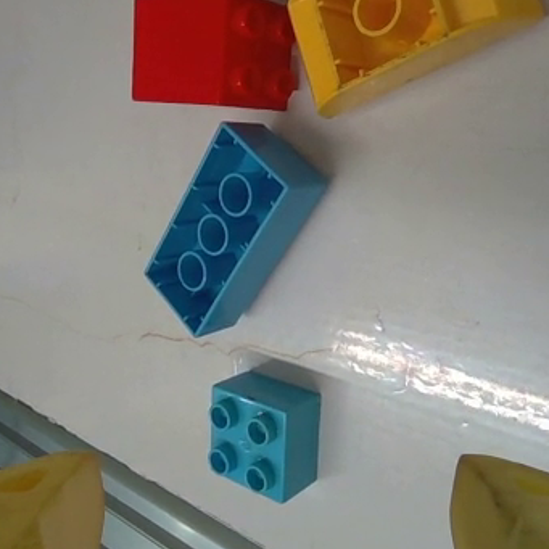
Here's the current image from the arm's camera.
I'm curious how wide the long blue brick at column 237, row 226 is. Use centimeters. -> I'd put it at 3.7 cm.
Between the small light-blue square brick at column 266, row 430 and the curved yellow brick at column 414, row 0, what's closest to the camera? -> Closer: the curved yellow brick
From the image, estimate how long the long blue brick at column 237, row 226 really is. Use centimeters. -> Roughly 6.7 cm.
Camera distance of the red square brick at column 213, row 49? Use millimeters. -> Estimated at 176 mm.
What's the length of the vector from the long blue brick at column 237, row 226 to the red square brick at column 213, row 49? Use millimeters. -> They're about 52 mm apart.
